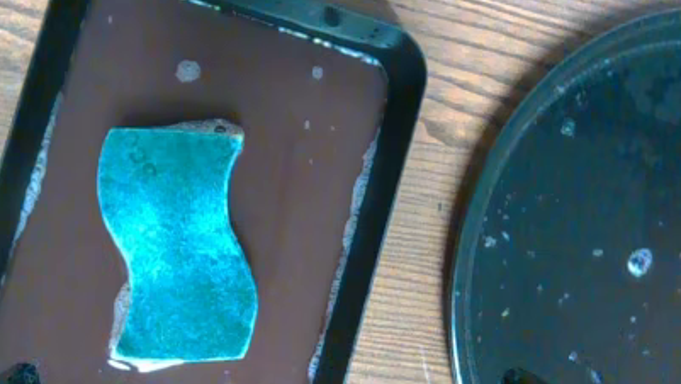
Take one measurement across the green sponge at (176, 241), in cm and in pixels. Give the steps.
Physical size ≈ 11.5 cm
Edges: (167, 128), (187, 360)
Apparent size = √((187 - 167)² + (360 - 128)²) = 233 px
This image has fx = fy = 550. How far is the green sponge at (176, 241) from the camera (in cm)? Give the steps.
Depth = focal length · physical size / apparent size = 550 · 11.5 / 233 = 27.1 cm
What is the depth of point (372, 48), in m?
0.310
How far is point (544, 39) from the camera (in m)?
0.341
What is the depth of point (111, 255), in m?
0.293
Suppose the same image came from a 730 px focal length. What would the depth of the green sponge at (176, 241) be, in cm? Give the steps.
Depth = focal length · physical size / apparent size = 730 · 11.5 / 233 = 36.0 cm
